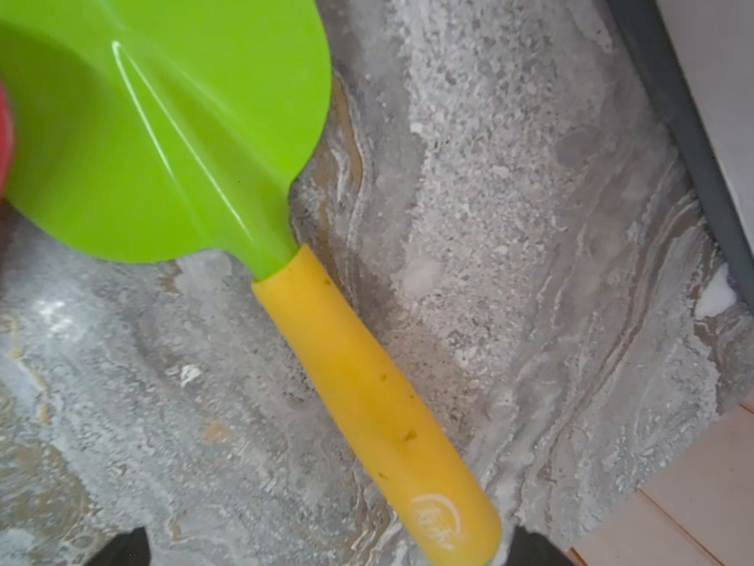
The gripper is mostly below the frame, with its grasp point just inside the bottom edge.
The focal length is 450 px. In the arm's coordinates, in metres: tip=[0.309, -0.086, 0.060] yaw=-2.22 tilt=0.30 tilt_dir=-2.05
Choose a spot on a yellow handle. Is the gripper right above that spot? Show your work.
Yellow handle: pixel (376, 408)
Going straight down, the gripper lands at: (288, 412)
Error right in the image ≈ 0.018 m
Error up in the image ≈ 0.016 m
Image right, in the arm's axes = (cos(yaw), sin(yaw)) = (cos(-2.22), sin(-2.22)) = (-0.605, -0.797)
Image up, in the arm's axes = (-sin(yaw), cos(yaw)) = (0.797, -0.605)
Move = error right × image right + error up × image up = 0.018 × (-0.605, -0.797) + 0.016 × (0.797, -0.605) = (0.002, -0.024) m
Target = tip + move = (0.309, -0.086) + (0.002, -0.024) = (0.311, -0.110) m
Length of the move = √(0.002² + (-0.024)²) = 0.024 m
Lined up (within 0.02 m)? 0.024 ≥ 0.02, so no
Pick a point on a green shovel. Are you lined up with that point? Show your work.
Green shovel: pixel (134, 82)
Going straight down, the gripper lands at: (288, 412)
Error right in the image ≈ -0.029 m
Error up in the image ≈ 0.087 m
Image right, in the arm's axes = (cos(yaw), sin(yaw)) = (cos(-2.22), sin(-2.22)) = (-0.605, -0.797)
Image up, in the arm's axes = (-sin(yaw), cos(yaw)) = (0.797, -0.605)
Move = error right × image right + error up × image up = -0.029 × (-0.605, -0.797) + 0.087 × (0.797, -0.605) = (0.087, -0.030) m
Target = tip + move = (0.309, -0.086) + (0.087, -0.030) = (0.396, -0.116) m
Length of the move = √(0.087² + (-0.030)²) = 0.092 m
Lined up (within 0.02 m)? 0.092 ≥ 0.02, so no
